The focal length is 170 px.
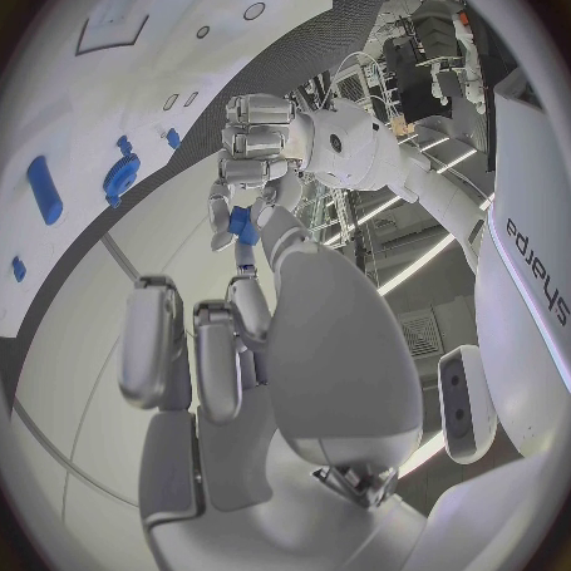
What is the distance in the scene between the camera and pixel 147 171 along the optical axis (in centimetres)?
23.3

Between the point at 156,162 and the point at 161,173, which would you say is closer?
the point at 156,162

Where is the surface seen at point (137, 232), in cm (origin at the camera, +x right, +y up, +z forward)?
(-83.3, 23.5, 71.8)

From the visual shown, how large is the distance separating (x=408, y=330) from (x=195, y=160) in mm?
2622

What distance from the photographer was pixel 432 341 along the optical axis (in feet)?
5.43

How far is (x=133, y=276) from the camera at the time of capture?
2.329ft

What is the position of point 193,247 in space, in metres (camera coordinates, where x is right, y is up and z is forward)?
(-0.602, 0.197, 1.008)

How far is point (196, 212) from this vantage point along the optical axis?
0.98 m

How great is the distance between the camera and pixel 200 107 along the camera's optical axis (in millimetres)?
189

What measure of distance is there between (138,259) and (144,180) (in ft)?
2.34

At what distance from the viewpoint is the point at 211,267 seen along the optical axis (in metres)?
1.12

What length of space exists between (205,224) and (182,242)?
0.19 metres

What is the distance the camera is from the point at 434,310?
5.751 feet

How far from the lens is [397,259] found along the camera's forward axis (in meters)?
2.43

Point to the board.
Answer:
(78, 122)

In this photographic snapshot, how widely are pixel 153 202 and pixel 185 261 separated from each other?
35.8 cm
